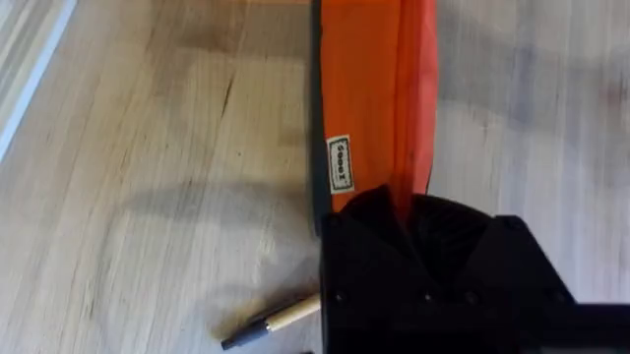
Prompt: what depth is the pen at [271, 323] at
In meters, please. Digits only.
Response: 0.244

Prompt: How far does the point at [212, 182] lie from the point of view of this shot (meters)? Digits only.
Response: 0.263

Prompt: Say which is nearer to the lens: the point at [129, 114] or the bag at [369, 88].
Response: bag at [369, 88]

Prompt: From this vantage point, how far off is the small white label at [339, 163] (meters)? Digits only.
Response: 0.230

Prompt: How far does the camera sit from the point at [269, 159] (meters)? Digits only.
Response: 0.271

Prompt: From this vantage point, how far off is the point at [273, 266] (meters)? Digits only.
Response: 0.258

